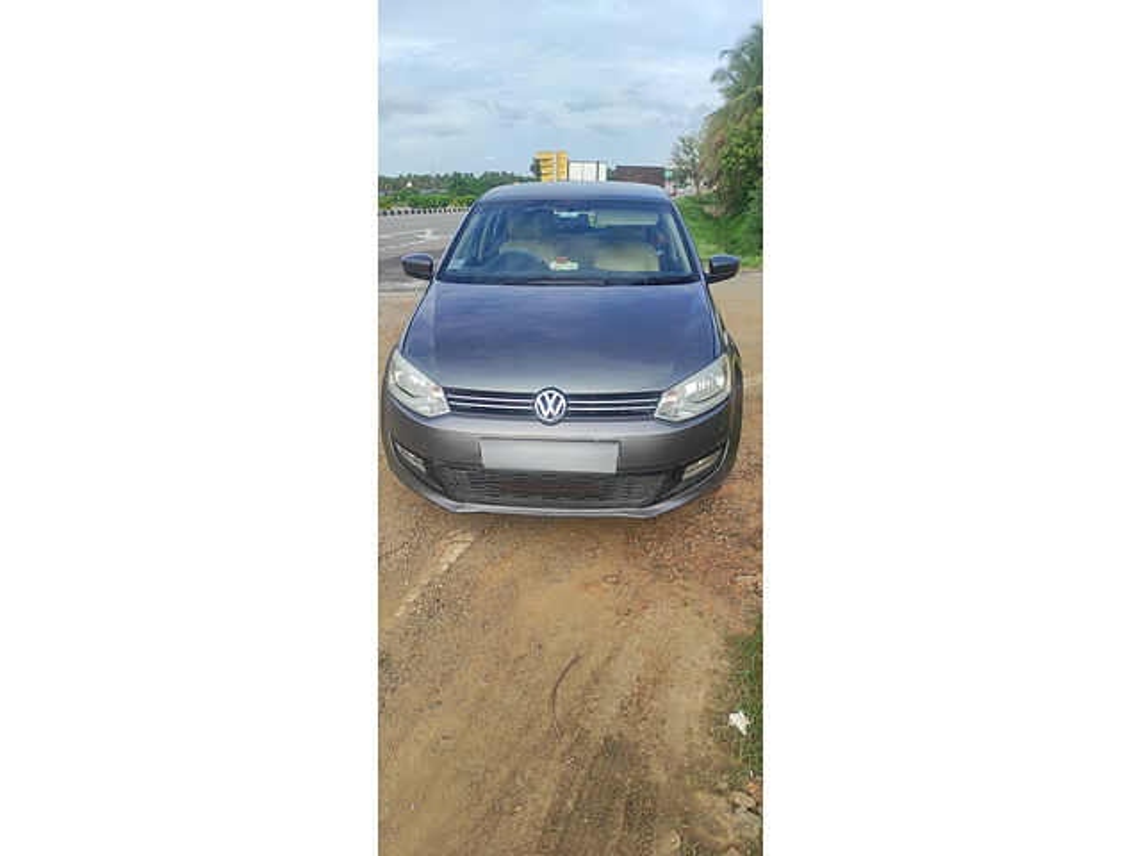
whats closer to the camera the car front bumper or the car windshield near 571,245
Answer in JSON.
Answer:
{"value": "car front bumper"}
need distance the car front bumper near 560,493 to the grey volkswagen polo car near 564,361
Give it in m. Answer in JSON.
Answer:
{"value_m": 0.54}
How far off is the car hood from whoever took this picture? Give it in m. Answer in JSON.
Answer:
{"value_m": 3.33}
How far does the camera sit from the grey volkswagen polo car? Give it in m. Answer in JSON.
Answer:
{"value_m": 3.23}
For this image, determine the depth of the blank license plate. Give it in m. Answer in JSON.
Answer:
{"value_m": 3.11}
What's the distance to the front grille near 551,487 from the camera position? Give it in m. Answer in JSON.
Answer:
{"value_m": 3.16}
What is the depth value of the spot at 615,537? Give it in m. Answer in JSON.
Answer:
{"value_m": 3.49}
